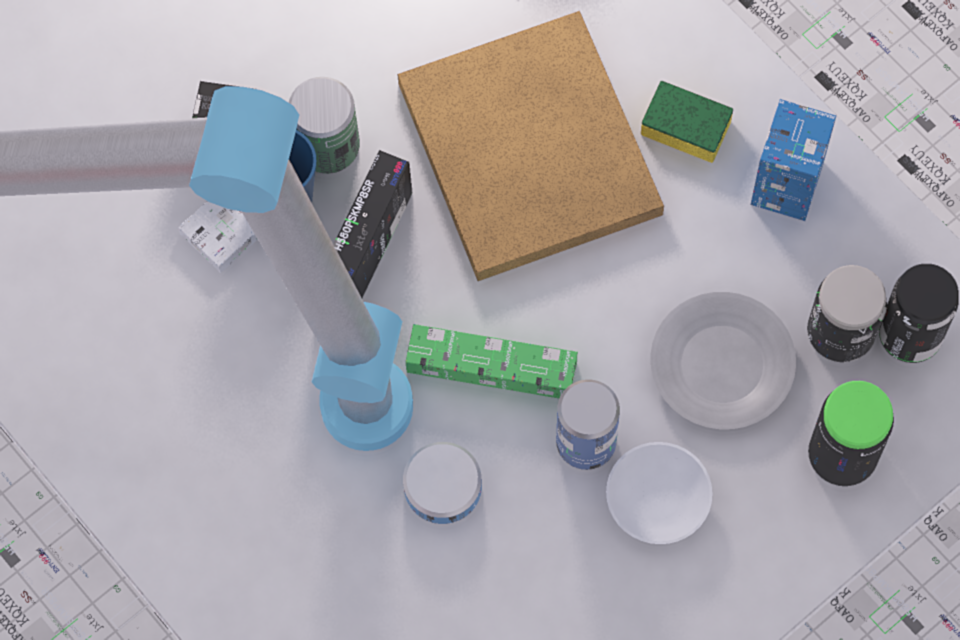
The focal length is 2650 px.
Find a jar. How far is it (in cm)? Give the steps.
Pixel: (851, 433)
Opposite edges: (818, 418), (883, 447)
Apparent size = sqrt((883 - 818)**2 + (447 - 418)**2) = 71 px
Real size ~ 7.3 cm
Depth = focal length * real size / apparent size = 2650 * 7.3 / 71 = 272.5 cm
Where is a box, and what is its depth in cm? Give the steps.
Pixel: (218, 234)
Opposite edges: (198, 209), (239, 255)
Apparent size = sqrt((239 - 198)**2 + (255 - 209)**2) = 62 px
Real size ~ 7.3 cm
Depth = focal length * real size / apparent size = 2650 * 7.3 / 62 = 312.0 cm
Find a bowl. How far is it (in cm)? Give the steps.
Pixel: (659, 493)
Opposite edges: (606, 493), (711, 493)
Apparent size = 711 - 606 = 105 px
Real size ~ 11.3 cm
Depth = focal length * real size / apparent size = 2650 * 11.3 / 105 = 285.2 cm
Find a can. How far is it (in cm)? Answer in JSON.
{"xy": [328, 122], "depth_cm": 291.9}
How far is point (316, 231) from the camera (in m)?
2.429
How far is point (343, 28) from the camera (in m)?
3.078
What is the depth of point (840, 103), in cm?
383.1
